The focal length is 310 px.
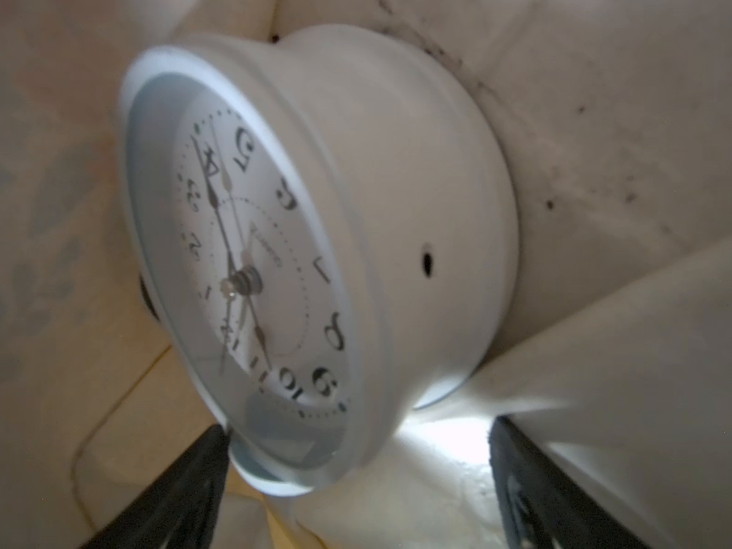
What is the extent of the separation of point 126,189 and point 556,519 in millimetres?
133

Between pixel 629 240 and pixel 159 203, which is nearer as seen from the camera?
pixel 629 240

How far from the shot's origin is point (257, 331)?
93 mm

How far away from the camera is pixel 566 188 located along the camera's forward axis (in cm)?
6.9

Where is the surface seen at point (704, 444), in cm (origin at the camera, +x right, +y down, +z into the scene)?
(7.2, 3.4, 7.0)

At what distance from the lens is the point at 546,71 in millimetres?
65

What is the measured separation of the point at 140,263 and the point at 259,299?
0.046 meters

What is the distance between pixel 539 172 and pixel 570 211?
0.010 metres

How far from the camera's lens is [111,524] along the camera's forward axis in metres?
0.059

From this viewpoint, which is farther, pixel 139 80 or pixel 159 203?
pixel 159 203

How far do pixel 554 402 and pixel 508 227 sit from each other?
0.047m

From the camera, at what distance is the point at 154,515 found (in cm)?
6.1

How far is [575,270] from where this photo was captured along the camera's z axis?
0.074 m

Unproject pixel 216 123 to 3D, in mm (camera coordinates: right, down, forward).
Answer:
(-36, -34, 72)

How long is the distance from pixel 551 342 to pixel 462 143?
5.2cm

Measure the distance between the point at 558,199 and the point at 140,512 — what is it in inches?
4.24

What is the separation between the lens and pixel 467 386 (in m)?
0.099

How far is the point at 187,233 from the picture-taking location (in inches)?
3.82

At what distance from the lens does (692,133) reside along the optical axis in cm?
5.6

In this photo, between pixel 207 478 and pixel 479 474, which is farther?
pixel 479 474

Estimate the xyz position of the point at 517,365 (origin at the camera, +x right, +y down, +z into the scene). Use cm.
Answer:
(4.2, 2.4, 8.8)
